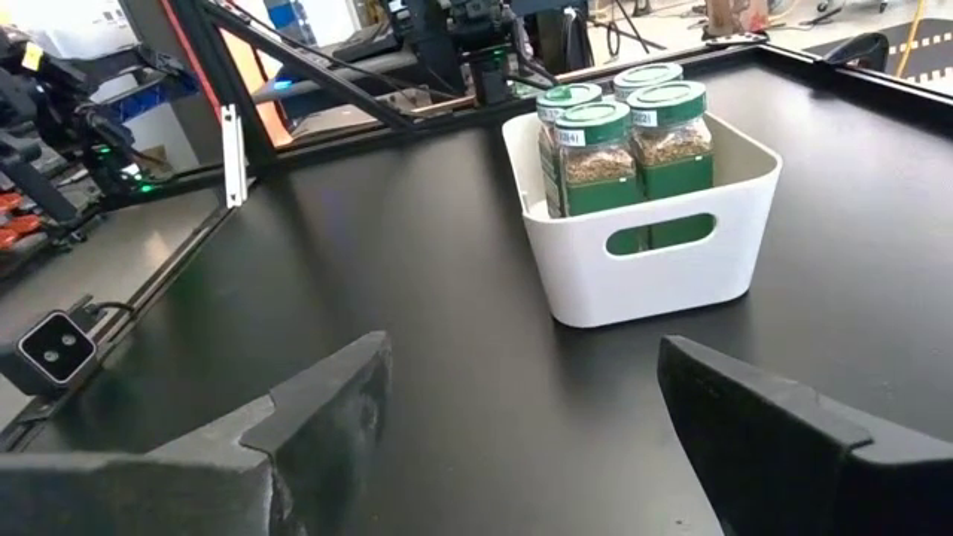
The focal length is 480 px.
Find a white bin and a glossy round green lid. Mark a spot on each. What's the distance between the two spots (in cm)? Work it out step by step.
White bin: pixel (606, 289), depth ≈ 28.1 cm
Glossy round green lid: pixel (666, 104), depth ≈ 27.3 cm
Difference across the image ≈ 11.0 cm
Depth difference = 28.1 - 27.3 = 0.8 cm
Distance = sqrt(difference across the image^2 + depth difference^2) = sqrt(11.0^2 + 0.8^2) = 11.0 cm
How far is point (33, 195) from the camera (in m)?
0.69
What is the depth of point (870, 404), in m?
0.22
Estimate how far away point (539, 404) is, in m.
0.26
